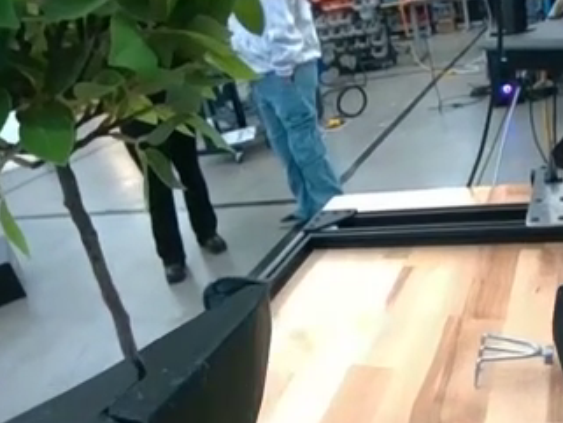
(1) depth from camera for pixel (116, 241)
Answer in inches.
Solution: About 145.8 in
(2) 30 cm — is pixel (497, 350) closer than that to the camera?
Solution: No
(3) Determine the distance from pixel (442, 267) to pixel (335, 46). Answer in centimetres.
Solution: About 483.8 cm
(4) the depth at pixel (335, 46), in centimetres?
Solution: About 519.6 cm
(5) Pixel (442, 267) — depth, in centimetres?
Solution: About 63.4 cm
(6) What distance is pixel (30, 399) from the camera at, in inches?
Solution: About 93.0 in
